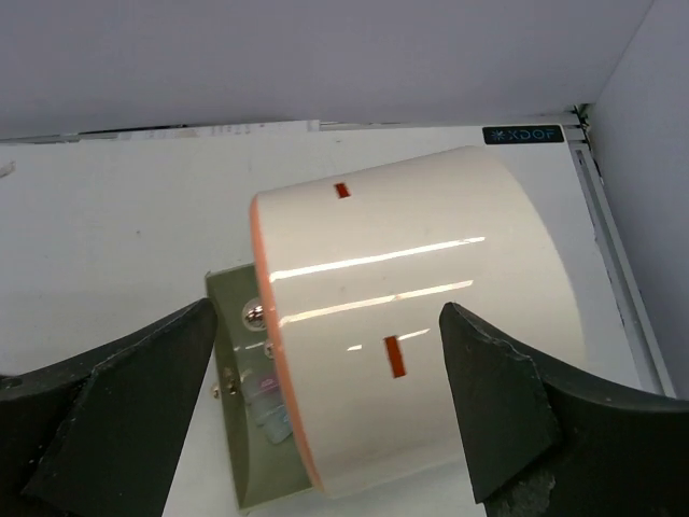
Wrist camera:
> Given the spot at pixel (207, 179) and the spot at pixel (329, 259), return the one closer to the camera.
the spot at pixel (329, 259)
> What is the Euclidean distance between the spot at pixel (329, 259) and the spot at pixel (534, 200)?
40.5 cm
> Need to know the nearer one: the spot at pixel (542, 274) or the spot at pixel (666, 129).
the spot at pixel (542, 274)
> How far away does the spot at pixel (82, 139) sit from the point where this was shot?
66.7 cm
> How far into the scene is the spot at pixel (648, 130), counting from the camera?
50.2 cm
> please estimate depth for the spot at pixel (534, 200)
54.3 cm
> how far between the spot at pixel (82, 139) and the spot at pixel (666, 129)
81.0 cm
